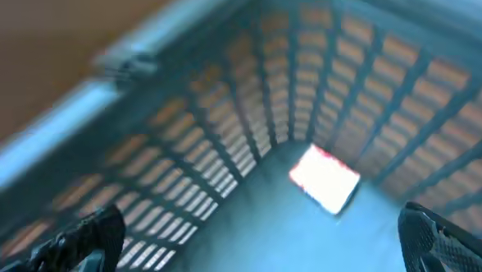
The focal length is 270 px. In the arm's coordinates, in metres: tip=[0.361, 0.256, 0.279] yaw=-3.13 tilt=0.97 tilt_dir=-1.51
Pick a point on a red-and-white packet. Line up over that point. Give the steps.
Red-and-white packet: pixel (325, 177)
Going straight down, the gripper lands at: (279, 256)
Offset right in the image: about 0.061 m
Offset up in the image: about 0.088 m
Image right, in the arm's axes = (cos(yaw), sin(yaw)) = (cos(-3.13), sin(-3.13)) = (-1.000, -0.012)
Image up, in the arm's axes = (-sin(yaw), cos(yaw)) = (0.012, -1.000)
Move = offset right * image right + offset up * image up = 0.061 * (-1.000, -0.012) + 0.088 * (0.012, -1.000) = (-0.060, -0.089) m
Target = tip + move = (0.361, 0.256) + (-0.060, -0.089) = (0.301, 0.167) m
Distance to move = sqrt((-0.060)^2 + (-0.089)^2) = 0.107 m
Lined up already (within 0.02 m)? 0.107 >= 0.02, so no
